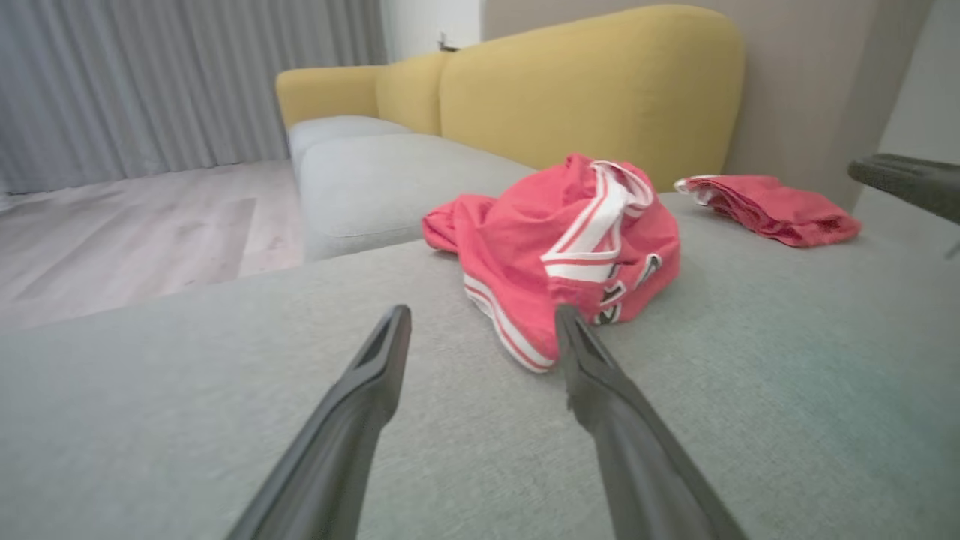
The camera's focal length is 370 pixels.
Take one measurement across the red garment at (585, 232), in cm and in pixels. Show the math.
Actual size ~ 16.9 cm
Endpoints: (472, 301), (654, 190)
Apparent size = sqrt((654 - 472)**2 + (301 - 190)**2) = 213 px
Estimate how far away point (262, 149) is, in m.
3.084
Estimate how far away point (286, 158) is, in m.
3.146
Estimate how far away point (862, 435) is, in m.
0.207
